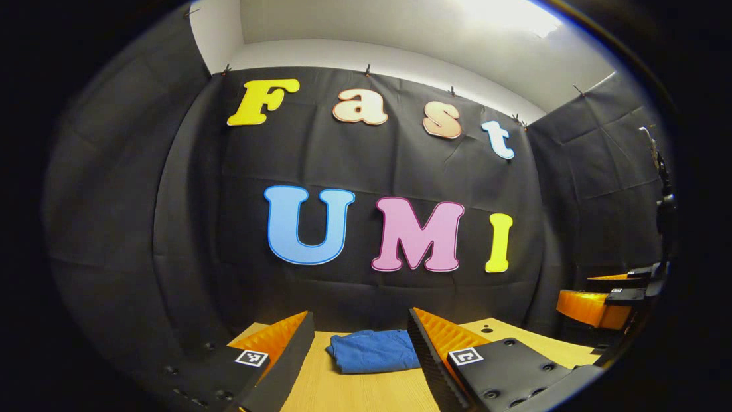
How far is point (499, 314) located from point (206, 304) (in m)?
1.300

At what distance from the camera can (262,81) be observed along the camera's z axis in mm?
694

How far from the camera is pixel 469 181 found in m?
0.779

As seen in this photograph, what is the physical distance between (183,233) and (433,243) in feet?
2.932

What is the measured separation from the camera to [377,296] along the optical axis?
0.676 meters

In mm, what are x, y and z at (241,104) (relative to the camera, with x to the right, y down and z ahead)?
(-502, -488, 674)

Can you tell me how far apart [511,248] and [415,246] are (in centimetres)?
50.2

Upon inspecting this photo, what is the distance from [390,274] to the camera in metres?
0.693

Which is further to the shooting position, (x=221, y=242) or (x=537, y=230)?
(x=537, y=230)

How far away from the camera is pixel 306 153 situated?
0.688 metres

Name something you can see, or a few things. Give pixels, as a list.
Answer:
- table (359,409)

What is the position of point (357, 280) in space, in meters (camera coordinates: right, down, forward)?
(-0.028, 0.279, 0.668)

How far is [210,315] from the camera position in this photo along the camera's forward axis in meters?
0.525

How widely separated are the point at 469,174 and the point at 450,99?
0.428m

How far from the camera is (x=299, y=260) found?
634mm

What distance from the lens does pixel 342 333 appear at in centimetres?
63.5
